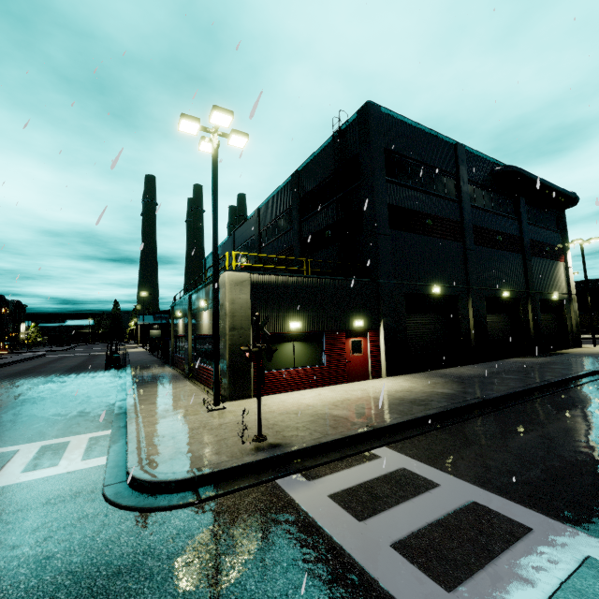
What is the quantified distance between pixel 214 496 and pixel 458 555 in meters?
3.69

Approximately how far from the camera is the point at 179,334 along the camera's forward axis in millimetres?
22703

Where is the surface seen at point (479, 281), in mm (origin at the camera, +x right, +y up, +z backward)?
(12323, 1248, -20484)

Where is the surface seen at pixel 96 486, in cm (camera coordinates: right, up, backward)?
(-385, -355, -570)

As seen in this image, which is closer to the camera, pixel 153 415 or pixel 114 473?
pixel 114 473

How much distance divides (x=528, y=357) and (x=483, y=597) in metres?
22.9

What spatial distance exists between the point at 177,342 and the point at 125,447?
701 inches

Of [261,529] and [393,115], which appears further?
[393,115]

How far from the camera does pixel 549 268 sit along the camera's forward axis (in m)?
26.2

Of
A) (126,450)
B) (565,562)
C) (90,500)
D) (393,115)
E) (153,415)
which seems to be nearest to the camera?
(565,562)

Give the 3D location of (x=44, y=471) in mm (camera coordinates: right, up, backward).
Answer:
(-5462, -3678, -6414)

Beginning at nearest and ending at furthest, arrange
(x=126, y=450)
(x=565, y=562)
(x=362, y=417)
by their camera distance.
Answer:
(x=565, y=562) → (x=126, y=450) → (x=362, y=417)

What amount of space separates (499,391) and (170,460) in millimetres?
11254

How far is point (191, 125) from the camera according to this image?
10555mm

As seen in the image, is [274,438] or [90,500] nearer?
[90,500]

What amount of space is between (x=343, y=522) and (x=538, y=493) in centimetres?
336

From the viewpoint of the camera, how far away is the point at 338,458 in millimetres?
6430

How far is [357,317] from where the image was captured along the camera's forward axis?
1474cm

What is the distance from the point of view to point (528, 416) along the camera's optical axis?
892cm

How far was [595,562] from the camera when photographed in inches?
138

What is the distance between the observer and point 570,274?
2778 cm

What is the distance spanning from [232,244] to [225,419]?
101 feet

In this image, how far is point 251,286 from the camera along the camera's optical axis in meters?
12.1
